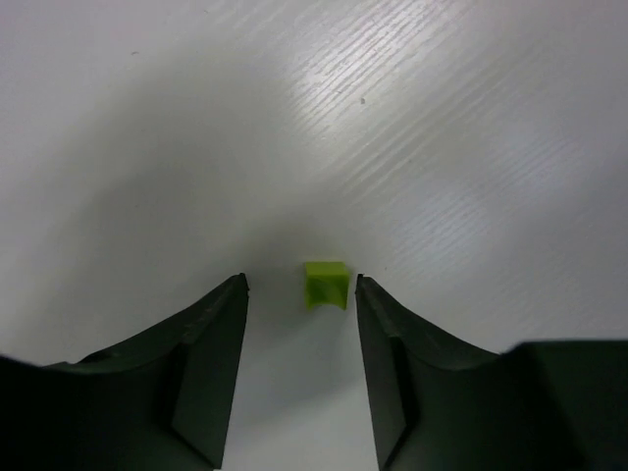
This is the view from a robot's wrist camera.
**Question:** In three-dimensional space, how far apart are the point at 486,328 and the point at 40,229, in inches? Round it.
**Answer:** Roughly 7 inches in a straight line.

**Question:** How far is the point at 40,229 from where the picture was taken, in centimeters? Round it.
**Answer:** It's roughly 14 centimeters from the lens.

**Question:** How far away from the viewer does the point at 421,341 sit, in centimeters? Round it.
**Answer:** Looks like 8 centimeters.

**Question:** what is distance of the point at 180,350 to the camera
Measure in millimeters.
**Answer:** I'd say 79 millimeters.

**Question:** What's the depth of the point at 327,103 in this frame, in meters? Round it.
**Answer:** Somewhere near 0.14 meters.

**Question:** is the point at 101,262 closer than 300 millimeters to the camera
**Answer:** yes

